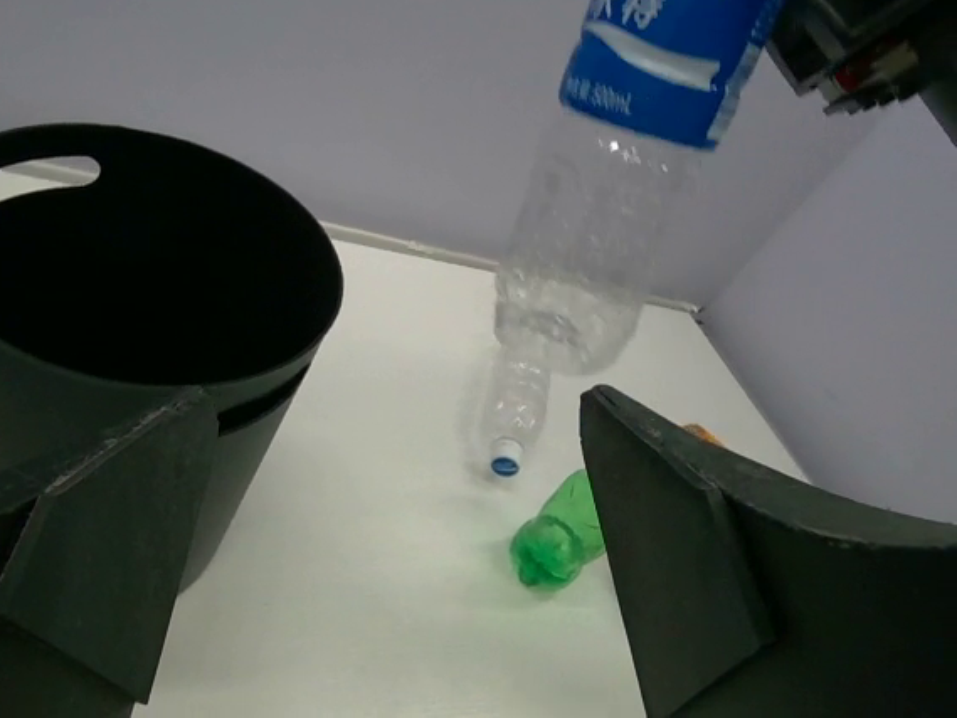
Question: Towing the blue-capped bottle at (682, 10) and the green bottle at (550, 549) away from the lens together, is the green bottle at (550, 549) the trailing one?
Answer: no

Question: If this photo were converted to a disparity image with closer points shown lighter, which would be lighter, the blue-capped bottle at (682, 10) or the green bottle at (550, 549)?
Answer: the blue-capped bottle

